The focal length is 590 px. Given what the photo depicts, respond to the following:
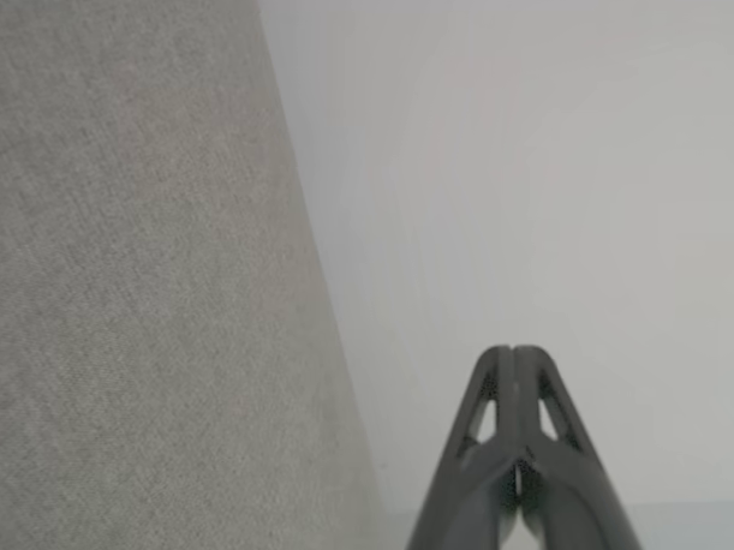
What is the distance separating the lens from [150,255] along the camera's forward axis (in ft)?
0.846

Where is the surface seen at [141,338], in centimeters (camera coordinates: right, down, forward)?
(-8.2, 2.4, 24.8)

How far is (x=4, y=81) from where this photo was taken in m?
0.200

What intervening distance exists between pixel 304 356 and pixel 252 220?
0.337 feet

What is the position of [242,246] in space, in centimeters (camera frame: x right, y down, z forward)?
(-6.1, -1.4, 32.7)

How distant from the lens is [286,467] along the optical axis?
360 mm

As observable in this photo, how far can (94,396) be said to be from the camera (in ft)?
0.739

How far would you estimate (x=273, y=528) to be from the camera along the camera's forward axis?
340 mm

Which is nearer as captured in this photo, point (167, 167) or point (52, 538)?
point (52, 538)

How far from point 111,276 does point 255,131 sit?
0.148 metres

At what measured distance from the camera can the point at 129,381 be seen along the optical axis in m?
0.240

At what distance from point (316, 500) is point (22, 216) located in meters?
0.265

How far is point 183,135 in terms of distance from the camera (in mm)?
286

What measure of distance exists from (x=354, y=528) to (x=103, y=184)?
1.139 ft

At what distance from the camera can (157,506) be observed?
251 millimetres

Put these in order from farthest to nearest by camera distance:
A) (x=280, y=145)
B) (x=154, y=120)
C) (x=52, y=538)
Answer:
1. (x=280, y=145)
2. (x=154, y=120)
3. (x=52, y=538)

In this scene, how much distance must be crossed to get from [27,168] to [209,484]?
15.1 cm

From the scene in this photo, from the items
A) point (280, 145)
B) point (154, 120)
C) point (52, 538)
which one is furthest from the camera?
point (280, 145)

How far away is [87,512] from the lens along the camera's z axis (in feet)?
0.717

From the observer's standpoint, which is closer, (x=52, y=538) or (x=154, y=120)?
(x=52, y=538)

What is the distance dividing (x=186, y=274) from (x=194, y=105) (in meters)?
0.079

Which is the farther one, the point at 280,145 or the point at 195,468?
the point at 280,145

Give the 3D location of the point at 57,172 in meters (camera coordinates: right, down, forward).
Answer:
(-0.097, -0.033, 0.217)
